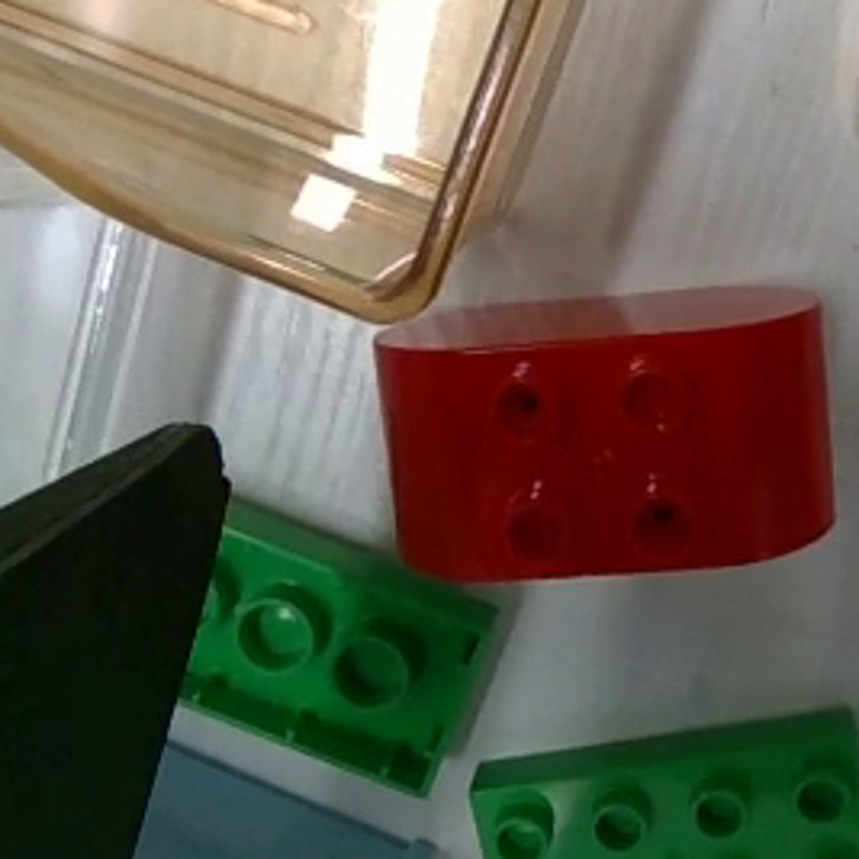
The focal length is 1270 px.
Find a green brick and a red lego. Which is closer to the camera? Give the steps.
Green brick: at (715, 831), depth: about 20.0 cm
Red lego: at (587, 435), depth: about 16.2 cm
Compare the depths: 16.2 < 20.0
Answer: red lego
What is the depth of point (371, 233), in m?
0.198
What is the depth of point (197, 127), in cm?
19.7
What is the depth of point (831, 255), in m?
0.194
